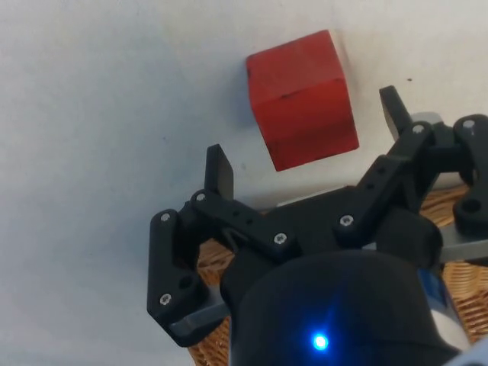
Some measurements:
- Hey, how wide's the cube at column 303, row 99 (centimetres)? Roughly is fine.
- About 5 centimetres across.
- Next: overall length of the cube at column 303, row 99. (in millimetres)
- I'd put the cube at column 303, row 99 at 68 millimetres.
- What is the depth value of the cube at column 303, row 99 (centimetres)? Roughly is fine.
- Looks like 23 centimetres.
